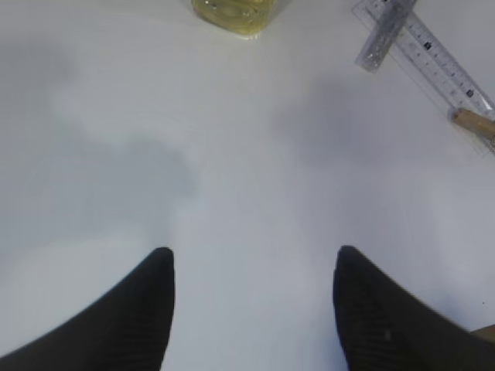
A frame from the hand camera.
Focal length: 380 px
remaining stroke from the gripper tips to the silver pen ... 9.1in.
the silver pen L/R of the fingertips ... Right.
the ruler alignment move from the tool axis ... Right 6.0in, up 1.7in.
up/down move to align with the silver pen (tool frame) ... Up 2.6in.
